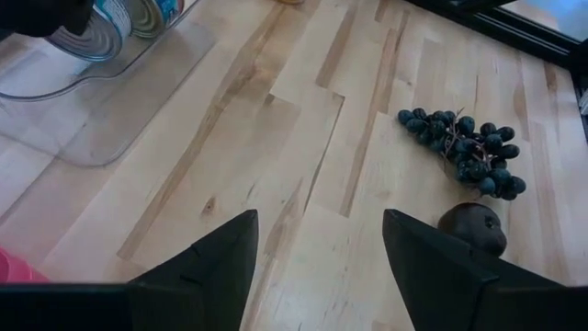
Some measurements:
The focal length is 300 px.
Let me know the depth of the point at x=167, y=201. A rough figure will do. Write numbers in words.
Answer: Twenty-seven centimetres
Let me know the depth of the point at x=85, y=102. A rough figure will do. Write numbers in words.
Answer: Thirty centimetres
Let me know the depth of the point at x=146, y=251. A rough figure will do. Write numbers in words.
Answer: Twenty-four centimetres
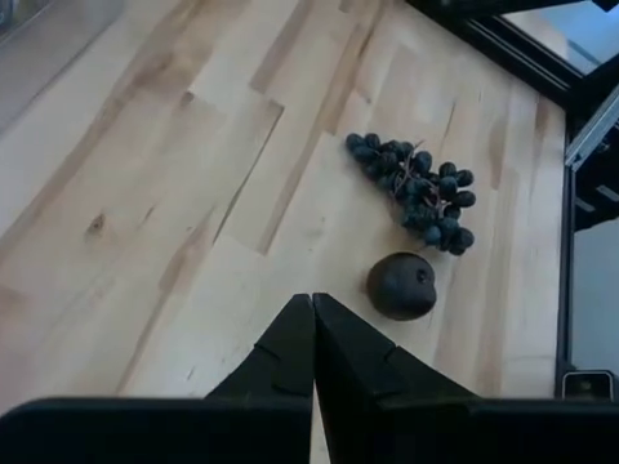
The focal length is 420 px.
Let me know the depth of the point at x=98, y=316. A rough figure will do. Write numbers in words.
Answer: Twenty-eight centimetres
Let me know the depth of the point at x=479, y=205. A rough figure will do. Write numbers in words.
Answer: Forty-eight centimetres
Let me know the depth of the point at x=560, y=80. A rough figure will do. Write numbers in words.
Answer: Sixty-three centimetres
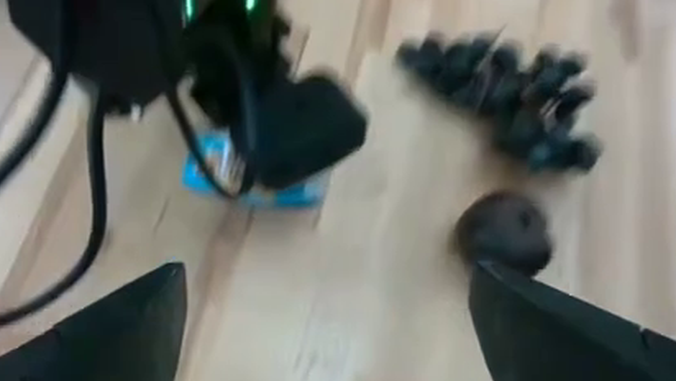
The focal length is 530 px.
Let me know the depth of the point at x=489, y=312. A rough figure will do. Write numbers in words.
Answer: Ten centimetres
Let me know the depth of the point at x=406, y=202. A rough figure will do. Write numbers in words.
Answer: Thirty-seven centimetres
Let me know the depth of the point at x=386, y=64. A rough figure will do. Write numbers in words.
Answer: Forty-one centimetres
